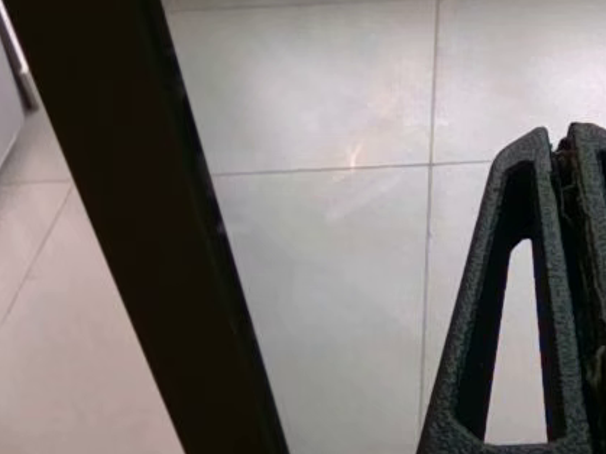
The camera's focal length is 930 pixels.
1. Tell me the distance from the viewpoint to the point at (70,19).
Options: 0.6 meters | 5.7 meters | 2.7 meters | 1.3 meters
0.6 meters
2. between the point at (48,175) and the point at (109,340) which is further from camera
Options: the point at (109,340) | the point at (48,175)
the point at (48,175)
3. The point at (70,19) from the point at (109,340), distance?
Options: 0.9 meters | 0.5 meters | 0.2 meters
0.9 meters
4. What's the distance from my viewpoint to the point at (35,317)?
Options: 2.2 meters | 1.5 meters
1.5 meters
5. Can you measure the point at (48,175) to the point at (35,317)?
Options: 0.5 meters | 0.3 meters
0.3 meters
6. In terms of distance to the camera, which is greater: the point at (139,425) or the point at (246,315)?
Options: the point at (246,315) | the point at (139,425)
the point at (139,425)
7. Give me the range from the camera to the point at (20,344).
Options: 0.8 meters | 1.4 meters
1.4 meters
